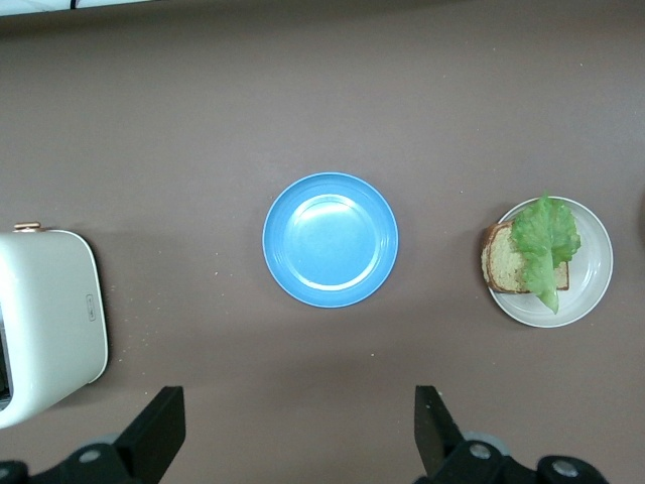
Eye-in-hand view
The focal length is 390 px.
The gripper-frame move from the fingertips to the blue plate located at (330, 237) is 1.6cm to the right, 3.8cm up and 43.1cm forward.
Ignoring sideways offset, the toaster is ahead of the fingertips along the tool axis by 30.1cm.
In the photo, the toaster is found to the left of the gripper.
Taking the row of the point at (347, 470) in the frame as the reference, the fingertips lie above it.
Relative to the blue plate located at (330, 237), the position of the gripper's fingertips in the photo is lower.
